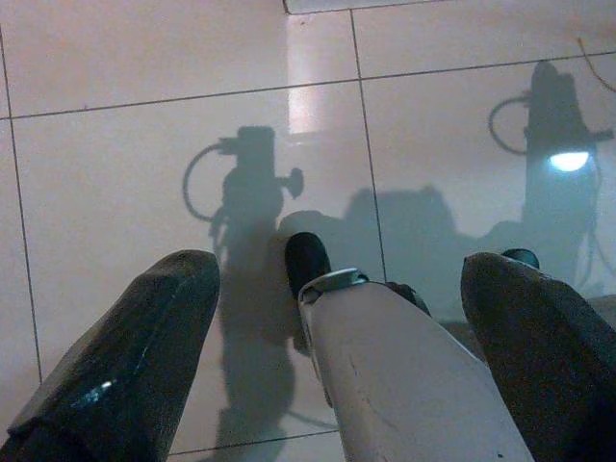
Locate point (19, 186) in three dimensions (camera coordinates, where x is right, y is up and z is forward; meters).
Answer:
(-0.445, 0.071, 0.599)

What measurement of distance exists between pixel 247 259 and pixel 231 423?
264 millimetres

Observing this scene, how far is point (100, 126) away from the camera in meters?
0.603

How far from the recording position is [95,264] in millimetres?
611

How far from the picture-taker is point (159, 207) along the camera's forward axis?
60.9 cm

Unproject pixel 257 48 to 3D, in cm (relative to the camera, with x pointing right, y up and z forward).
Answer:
(-8.1, 28.4, 60.5)

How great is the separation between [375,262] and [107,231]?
426 millimetres

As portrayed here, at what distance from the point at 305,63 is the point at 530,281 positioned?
0.601 m

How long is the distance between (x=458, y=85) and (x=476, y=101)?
3.9cm

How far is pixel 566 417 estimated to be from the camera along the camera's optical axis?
6.6cm

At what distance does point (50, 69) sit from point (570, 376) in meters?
0.735

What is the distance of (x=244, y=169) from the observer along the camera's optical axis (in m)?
0.613

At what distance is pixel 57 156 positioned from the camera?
1.973 feet

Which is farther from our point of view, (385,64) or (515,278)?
(385,64)

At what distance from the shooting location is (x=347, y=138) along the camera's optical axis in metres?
0.619

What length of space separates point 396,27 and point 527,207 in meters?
0.357

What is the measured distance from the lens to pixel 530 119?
0.629 metres

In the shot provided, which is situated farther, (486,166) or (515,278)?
(486,166)

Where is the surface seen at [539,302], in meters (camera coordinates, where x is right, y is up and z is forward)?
(0.044, -0.013, 0.074)

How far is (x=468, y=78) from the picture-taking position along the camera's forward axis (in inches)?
24.53
